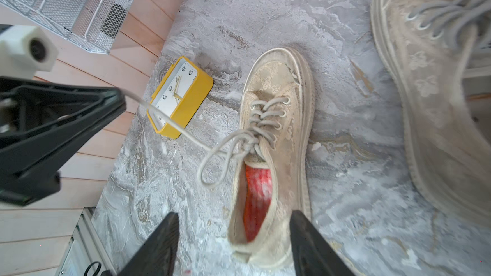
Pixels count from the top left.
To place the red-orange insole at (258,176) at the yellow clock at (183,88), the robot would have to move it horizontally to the left in the image.
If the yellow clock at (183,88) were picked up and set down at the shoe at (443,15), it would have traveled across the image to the right.
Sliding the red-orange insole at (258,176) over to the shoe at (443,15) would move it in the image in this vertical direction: up.
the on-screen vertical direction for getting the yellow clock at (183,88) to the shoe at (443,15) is up
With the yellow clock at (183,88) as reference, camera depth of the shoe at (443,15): closer.
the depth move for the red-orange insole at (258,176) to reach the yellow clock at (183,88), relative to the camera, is farther
